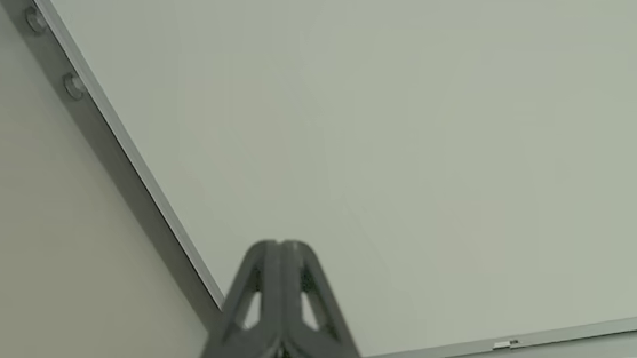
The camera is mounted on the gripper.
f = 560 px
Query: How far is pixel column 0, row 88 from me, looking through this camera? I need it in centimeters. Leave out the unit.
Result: 65
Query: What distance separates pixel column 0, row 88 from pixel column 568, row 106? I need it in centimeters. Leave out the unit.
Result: 67
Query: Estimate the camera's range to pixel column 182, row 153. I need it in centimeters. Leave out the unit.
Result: 75
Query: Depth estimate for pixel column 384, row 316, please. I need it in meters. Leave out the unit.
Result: 0.87
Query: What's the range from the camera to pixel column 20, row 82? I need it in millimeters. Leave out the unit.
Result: 683
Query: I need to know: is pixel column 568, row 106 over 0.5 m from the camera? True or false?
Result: true
